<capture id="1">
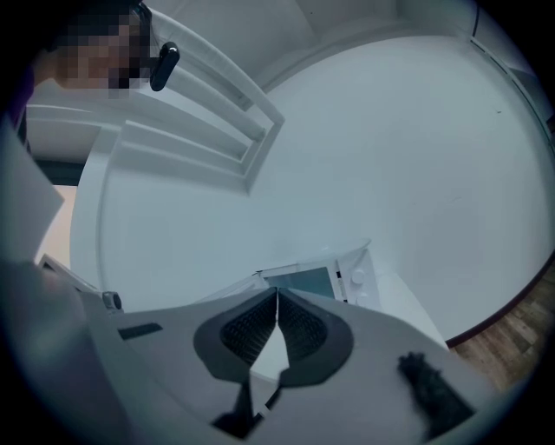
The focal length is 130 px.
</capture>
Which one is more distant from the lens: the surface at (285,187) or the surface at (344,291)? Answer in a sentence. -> Comparing how far the surface at (285,187) and the surface at (344,291) are from the camera, the farther is the surface at (285,187).
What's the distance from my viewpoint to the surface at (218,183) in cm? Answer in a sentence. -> The estimated depth of the surface at (218,183) from the camera is 83.0 cm.
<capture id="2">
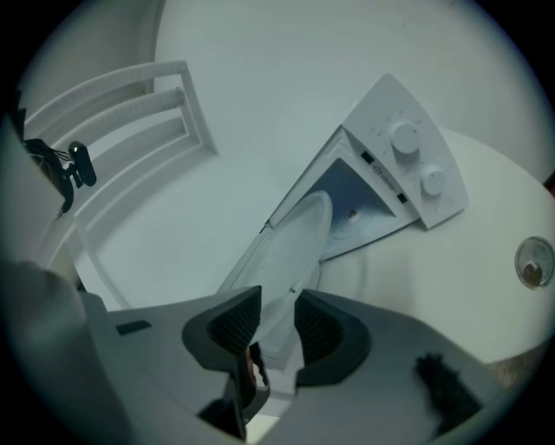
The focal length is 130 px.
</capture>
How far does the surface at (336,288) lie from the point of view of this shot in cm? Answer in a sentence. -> The camera sees the surface at (336,288) at a depth of 32.2 cm.
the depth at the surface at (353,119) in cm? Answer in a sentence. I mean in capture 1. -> Judging by eye, the surface at (353,119) is 63.2 cm from the camera.
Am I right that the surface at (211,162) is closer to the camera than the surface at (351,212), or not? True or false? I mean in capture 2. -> false
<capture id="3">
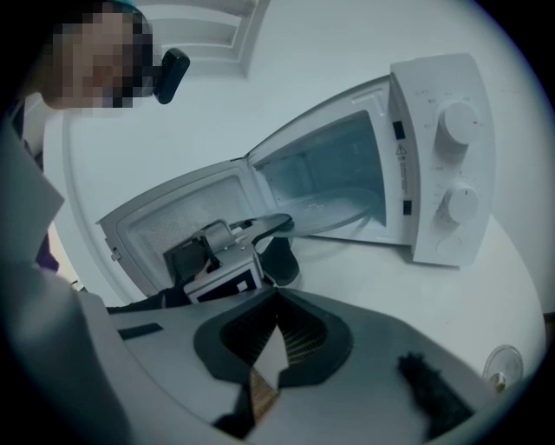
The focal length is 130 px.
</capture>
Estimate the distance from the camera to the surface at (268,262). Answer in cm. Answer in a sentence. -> Along the camera's viewing axis, the surface at (268,262) is 17.5 cm out.
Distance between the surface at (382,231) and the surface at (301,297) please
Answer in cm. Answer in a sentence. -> A straight line from the surface at (382,231) to the surface at (301,297) would be 18.6 cm long.
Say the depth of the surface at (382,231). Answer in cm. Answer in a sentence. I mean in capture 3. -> The surface at (382,231) has a depth from the camera of 18.4 cm.
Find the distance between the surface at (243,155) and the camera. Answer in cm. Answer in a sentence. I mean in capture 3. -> The photo places the surface at (243,155) at a depth of 30.8 cm.
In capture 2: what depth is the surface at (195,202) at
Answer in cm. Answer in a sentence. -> In camera coordinates, the surface at (195,202) has a depth of 59.5 cm.
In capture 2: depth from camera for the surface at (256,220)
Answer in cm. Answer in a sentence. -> Relative to the camera, the surface at (256,220) sits at a depth of 69.2 cm.
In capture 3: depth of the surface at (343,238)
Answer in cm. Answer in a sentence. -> The surface at (343,238) has a depth from the camera of 24.6 cm.
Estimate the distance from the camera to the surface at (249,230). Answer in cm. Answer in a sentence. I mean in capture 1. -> The estimated depth of the surface at (249,230) from the camera is 93.6 cm.
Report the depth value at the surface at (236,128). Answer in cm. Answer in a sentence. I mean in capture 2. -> The z-distance from the camera to the surface at (236,128) is 59.9 cm.
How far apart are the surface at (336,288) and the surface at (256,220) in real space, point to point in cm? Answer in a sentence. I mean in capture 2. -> distance from the surface at (336,288) to the surface at (256,220) is roughly 50.1 cm
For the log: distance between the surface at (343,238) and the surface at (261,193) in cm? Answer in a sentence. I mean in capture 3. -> Measured point to point, the surface at (343,238) and the surface at (261,193) are 22.9 cm apart.
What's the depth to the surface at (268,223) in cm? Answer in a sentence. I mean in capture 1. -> The surface at (268,223) has a depth from the camera of 95.8 cm.
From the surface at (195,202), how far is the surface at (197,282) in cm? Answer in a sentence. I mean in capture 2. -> The real-world distance between the surface at (195,202) and the surface at (197,282) is approximately 38.9 cm.
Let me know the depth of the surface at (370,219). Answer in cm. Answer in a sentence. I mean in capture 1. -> The distance from the camera to the surface at (370,219) is 62.4 cm.
